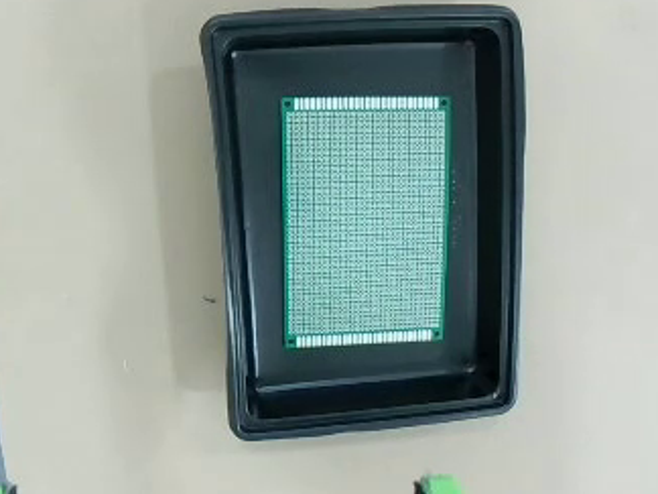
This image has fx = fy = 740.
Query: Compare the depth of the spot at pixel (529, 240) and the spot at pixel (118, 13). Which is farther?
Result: The spot at pixel (529, 240), by depth.
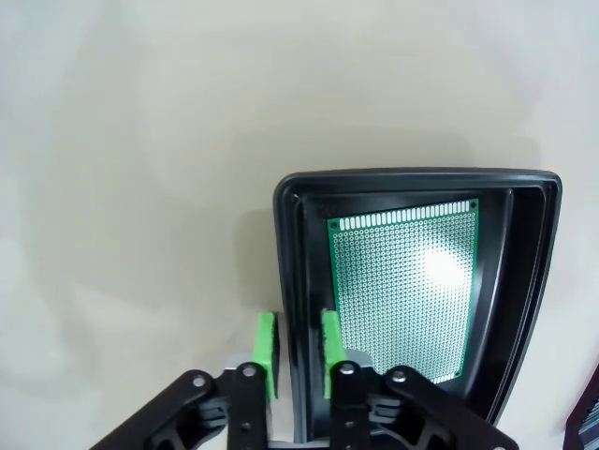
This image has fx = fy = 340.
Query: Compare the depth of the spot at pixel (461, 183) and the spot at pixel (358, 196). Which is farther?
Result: The spot at pixel (358, 196), by depth.
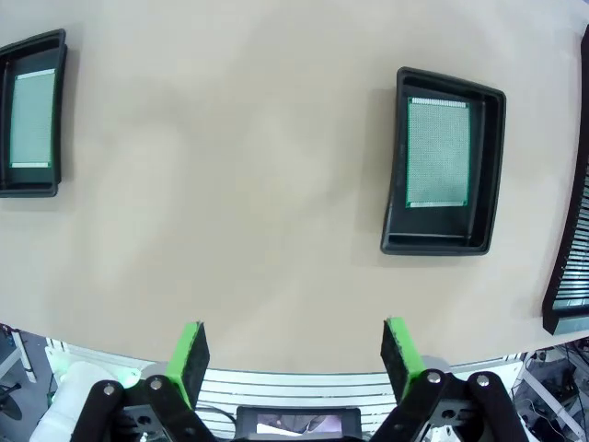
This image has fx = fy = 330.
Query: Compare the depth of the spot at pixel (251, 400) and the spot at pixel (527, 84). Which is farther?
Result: The spot at pixel (251, 400), by depth.
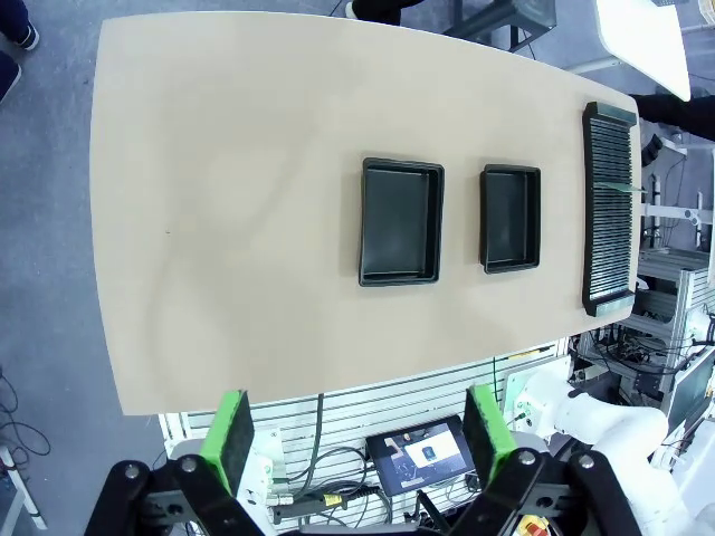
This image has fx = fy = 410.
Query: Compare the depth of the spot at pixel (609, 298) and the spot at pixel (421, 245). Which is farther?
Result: The spot at pixel (609, 298), by depth.
